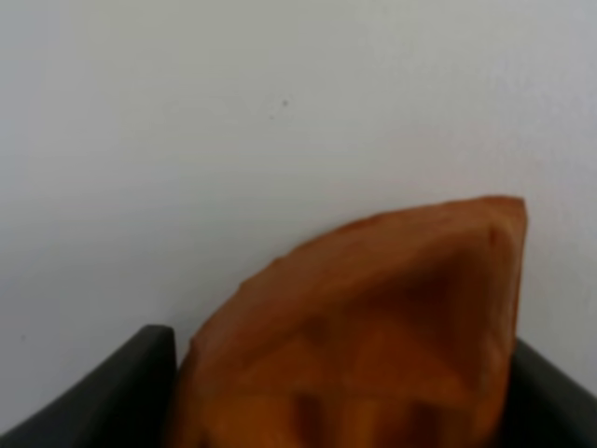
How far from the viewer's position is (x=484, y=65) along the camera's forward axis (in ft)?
0.382

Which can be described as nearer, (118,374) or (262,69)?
(118,374)

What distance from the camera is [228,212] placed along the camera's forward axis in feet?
0.402

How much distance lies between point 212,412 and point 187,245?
0.051m

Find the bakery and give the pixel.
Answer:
(373, 317)

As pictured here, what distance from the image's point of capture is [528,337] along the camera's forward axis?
4.84 inches

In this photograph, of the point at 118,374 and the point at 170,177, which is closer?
the point at 118,374

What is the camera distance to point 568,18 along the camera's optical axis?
11.5cm

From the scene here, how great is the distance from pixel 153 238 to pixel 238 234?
0.064 feet

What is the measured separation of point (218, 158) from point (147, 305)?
0.037 metres

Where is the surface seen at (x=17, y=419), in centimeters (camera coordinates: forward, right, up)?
(13.2, -6.6, -4.5)

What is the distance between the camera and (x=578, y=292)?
120 millimetres

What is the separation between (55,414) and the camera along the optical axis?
8.5 centimetres

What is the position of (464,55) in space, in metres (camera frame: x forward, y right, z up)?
(0.117, 0.033, 0.035)

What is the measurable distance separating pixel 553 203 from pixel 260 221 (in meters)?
0.062

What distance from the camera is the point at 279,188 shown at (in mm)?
121

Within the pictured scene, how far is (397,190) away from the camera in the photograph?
0.121 m
